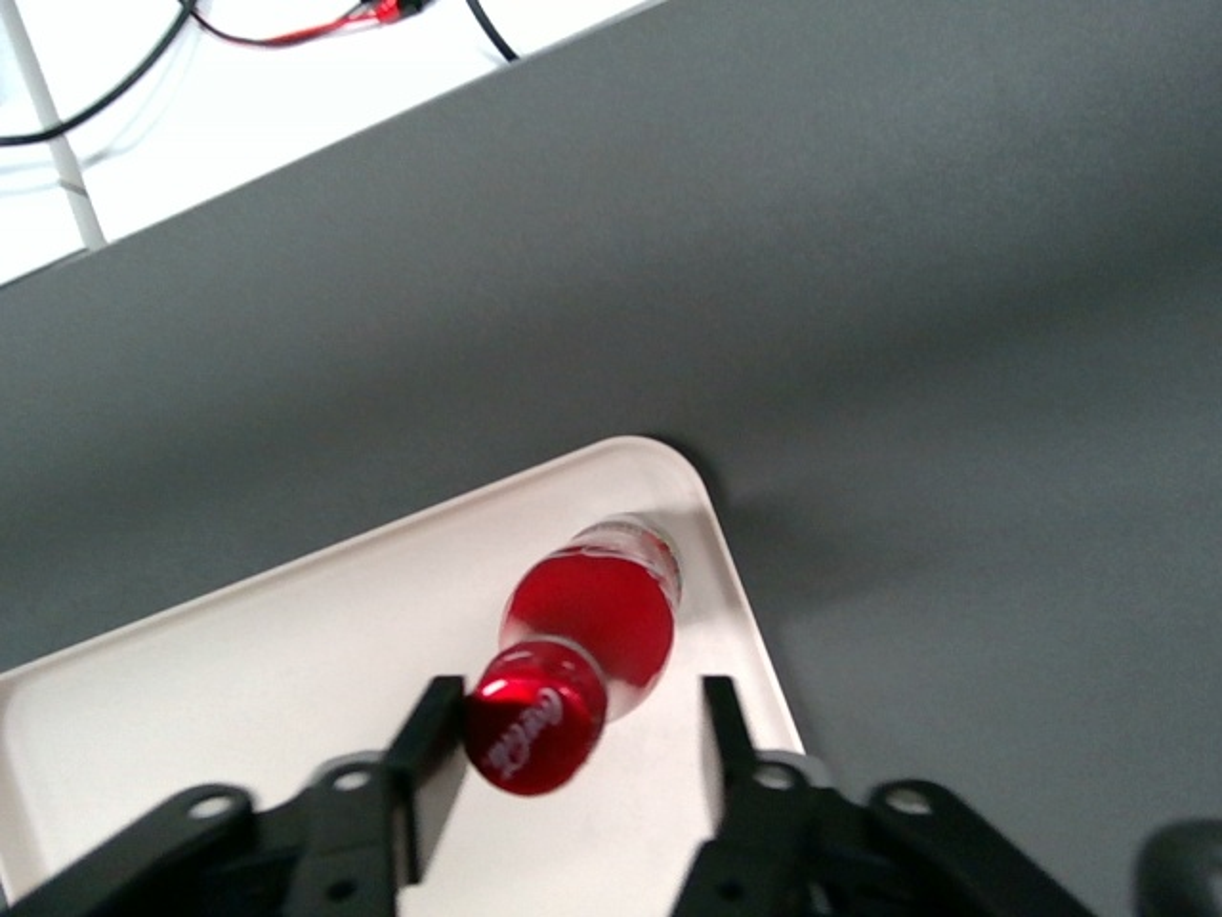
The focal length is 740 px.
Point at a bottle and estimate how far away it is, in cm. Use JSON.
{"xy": [587, 625], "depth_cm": 17.9}
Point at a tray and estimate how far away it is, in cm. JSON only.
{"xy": [291, 669], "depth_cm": 33.5}
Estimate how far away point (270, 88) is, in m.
0.343
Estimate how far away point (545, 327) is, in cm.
32.7
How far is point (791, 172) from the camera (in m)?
0.319
